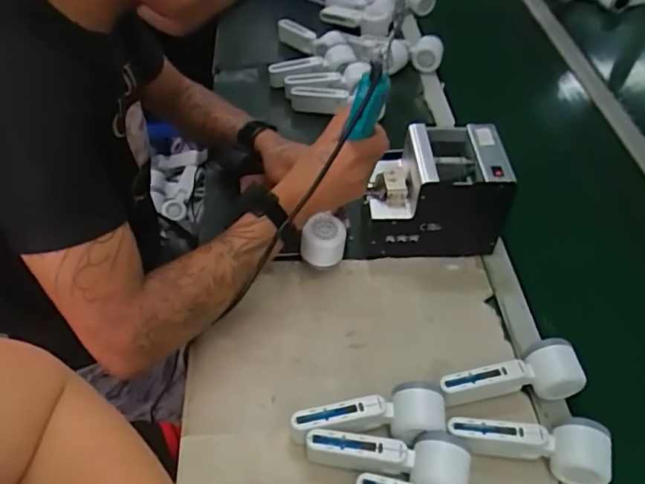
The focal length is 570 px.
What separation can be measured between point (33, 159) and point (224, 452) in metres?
0.356

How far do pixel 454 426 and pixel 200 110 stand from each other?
1.963 feet

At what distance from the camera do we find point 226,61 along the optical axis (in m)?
1.118

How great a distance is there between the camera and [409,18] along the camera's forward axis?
3.935 feet

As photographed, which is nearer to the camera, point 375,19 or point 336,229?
point 336,229

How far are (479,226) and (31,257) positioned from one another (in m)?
0.529

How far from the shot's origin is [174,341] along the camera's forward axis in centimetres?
60.4

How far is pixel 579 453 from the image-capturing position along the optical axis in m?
0.577

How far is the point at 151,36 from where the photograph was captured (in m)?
1.085

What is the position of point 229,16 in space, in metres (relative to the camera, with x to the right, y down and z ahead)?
(-0.187, -0.455, 1.145)

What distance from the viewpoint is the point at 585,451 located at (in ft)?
1.893

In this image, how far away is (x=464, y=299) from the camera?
75.4 centimetres

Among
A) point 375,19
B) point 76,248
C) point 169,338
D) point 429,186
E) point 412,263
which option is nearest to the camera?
point 76,248

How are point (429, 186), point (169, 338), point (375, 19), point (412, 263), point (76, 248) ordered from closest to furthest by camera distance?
point (76, 248) < point (169, 338) < point (429, 186) < point (412, 263) < point (375, 19)

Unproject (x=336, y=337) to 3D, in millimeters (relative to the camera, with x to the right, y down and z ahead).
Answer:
(17, 120, 713)

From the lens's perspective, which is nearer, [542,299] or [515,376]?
[515,376]

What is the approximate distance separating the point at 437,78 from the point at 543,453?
72.5cm

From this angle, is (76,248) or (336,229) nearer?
(76,248)

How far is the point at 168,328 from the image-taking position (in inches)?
23.24

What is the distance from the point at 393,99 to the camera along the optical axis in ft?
3.390

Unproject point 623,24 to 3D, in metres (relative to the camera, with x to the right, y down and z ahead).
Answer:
(0.679, -0.492, 1.279)

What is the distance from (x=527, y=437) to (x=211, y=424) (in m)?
0.339

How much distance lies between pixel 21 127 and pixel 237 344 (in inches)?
13.20
